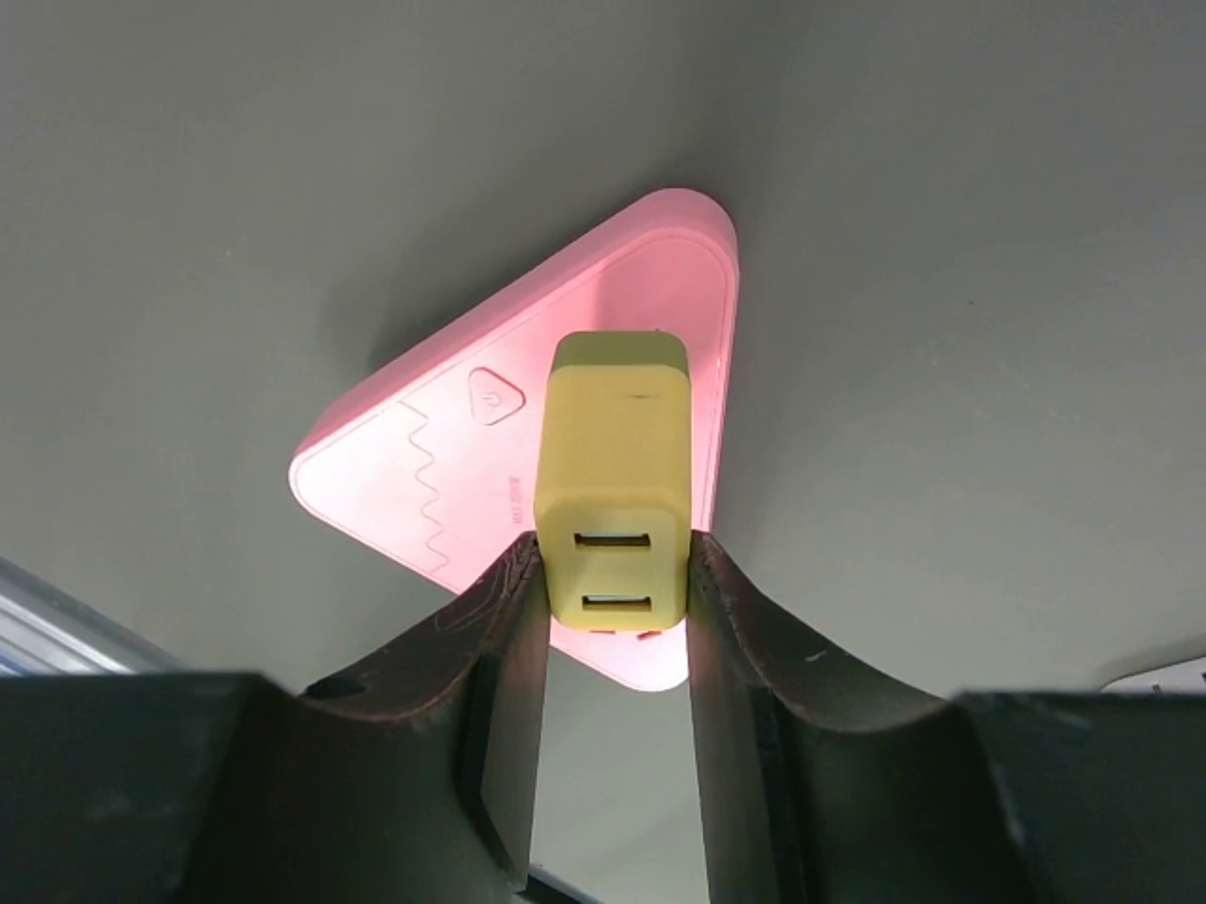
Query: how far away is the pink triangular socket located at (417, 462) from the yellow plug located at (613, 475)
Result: 0.082m.
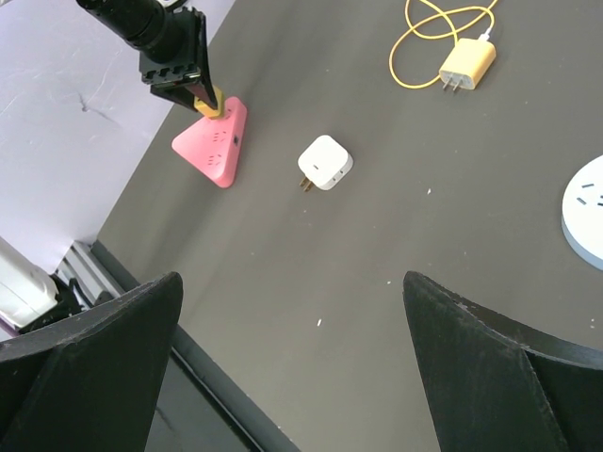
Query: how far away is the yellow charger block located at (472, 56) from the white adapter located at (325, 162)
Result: 0.198m.
